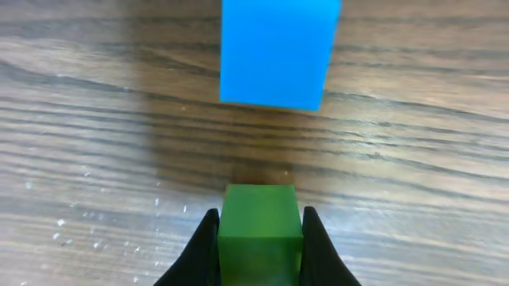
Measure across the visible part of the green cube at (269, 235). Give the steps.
Physical size ≈ 2.6 cm
Opposite edges: (218, 235), (302, 235)
Size in pixels = 302 - 218 = 84 px
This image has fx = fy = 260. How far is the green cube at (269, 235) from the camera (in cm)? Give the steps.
Depth = focal length · physical size / size in pixels = 260 · 2.6 / 84 = 8.0 cm
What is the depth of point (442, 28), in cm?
8.1
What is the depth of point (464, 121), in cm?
9.3
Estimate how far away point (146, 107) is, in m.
0.099
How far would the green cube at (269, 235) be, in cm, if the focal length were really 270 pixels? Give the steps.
Depth = focal length · physical size / size in pixels = 270 · 2.6 / 84 = 8.4 cm
